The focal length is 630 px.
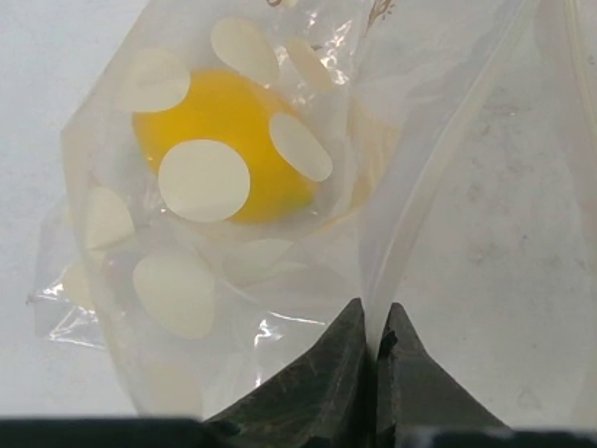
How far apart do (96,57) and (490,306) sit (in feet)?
0.793

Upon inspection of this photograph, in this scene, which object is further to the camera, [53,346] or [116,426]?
[53,346]

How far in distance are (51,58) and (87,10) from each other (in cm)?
3.1

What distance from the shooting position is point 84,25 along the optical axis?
34.8cm

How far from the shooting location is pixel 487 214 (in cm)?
31.7

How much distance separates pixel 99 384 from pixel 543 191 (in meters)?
0.254

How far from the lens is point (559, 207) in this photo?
31.1cm

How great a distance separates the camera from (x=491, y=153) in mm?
316

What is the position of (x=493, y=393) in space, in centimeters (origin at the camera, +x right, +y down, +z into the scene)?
(10.2, 8.9, 31.5)

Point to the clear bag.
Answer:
[449, 44]

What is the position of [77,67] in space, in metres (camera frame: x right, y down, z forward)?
(-0.112, -0.081, 0.349)

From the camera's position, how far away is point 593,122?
1.012ft

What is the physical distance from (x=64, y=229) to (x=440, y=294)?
7.83 inches

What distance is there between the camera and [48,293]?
35.1cm

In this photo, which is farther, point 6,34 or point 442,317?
point 6,34

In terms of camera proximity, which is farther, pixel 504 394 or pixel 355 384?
pixel 504 394

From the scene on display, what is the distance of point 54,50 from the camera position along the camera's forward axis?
0.351 metres

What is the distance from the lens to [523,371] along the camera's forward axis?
31.3 centimetres

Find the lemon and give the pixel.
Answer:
(218, 141)
